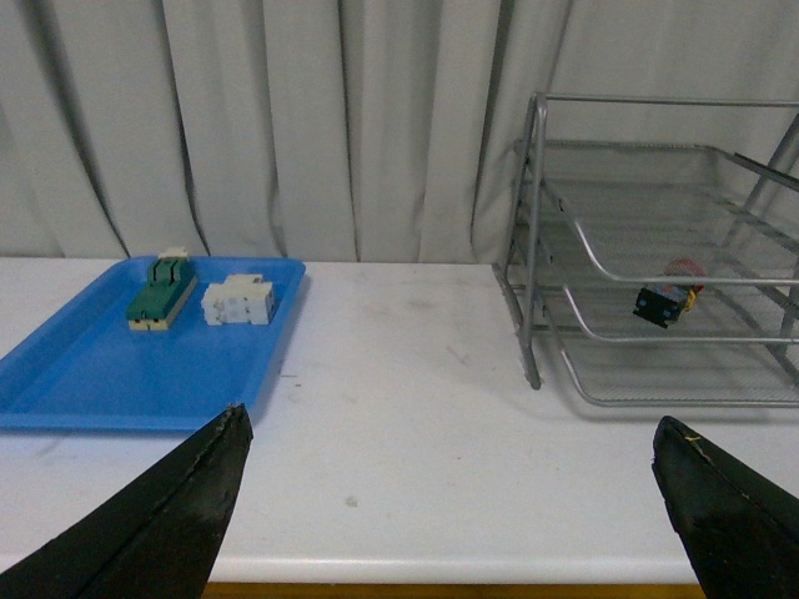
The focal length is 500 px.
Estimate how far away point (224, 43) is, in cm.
57.5
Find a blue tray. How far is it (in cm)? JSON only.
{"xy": [139, 356], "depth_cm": 54.7}
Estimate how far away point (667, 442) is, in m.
0.095
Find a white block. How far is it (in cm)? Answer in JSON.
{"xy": [239, 301], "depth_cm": 59.2}
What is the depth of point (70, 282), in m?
0.681
